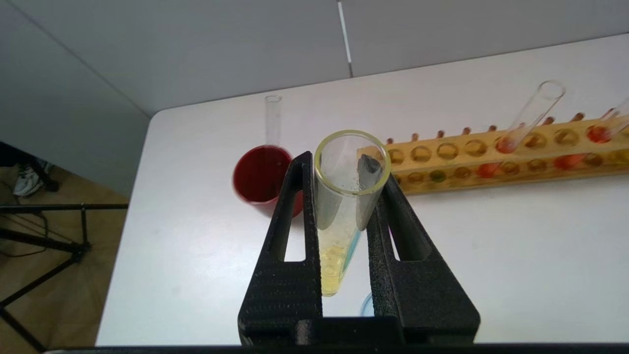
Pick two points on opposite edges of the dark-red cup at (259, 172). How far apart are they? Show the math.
Physical span ≈ 8.4 cm
Opposite edges: (249, 203), (269, 145)
Apparent span = √((269 − 249)² + (203 − 145)²) = 61 px
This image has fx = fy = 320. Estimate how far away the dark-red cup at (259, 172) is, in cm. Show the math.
Distance = focal length × physical span / apparent span = 320 × 8.4 / 61 = 44.1 cm
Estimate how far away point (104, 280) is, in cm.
140.2
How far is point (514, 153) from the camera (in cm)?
34.2
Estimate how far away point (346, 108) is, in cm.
52.6
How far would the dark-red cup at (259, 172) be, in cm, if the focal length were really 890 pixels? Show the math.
Distance = focal length × physical span / apparent span = 890 × 8.4 / 61 = 122.6 cm
